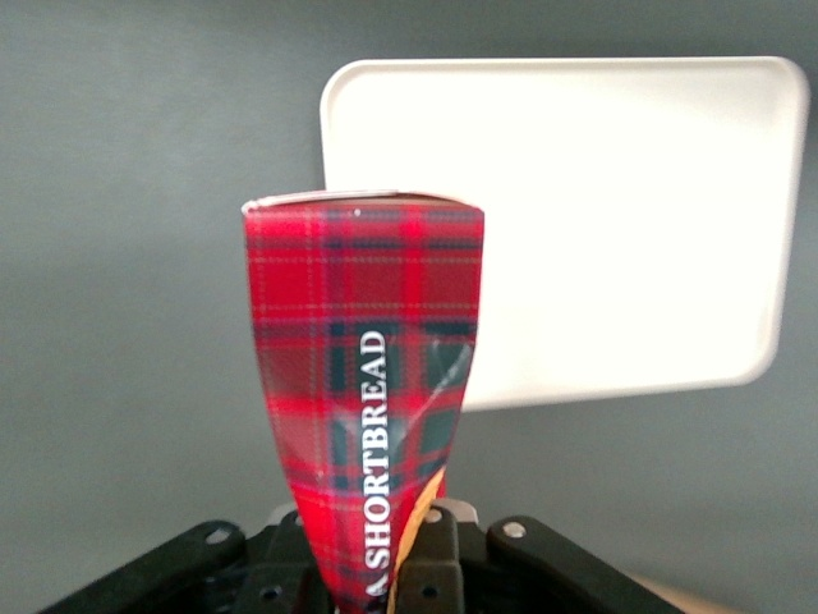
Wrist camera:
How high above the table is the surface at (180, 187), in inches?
Its height is 0 in.
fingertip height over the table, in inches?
The tips are 10 in up.
